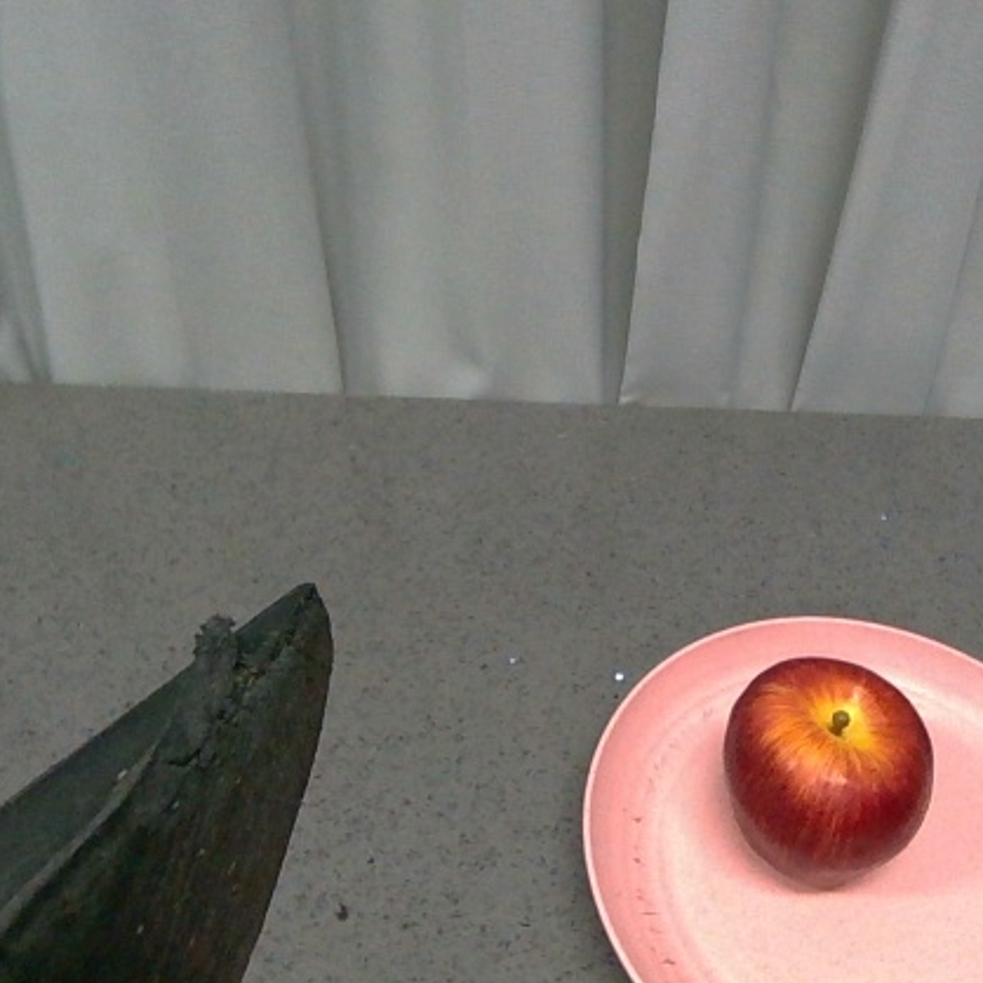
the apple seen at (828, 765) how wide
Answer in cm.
7.9
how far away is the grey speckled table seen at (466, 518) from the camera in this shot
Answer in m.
0.565
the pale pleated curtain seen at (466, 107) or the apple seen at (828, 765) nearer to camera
apple
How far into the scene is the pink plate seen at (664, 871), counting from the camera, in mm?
369
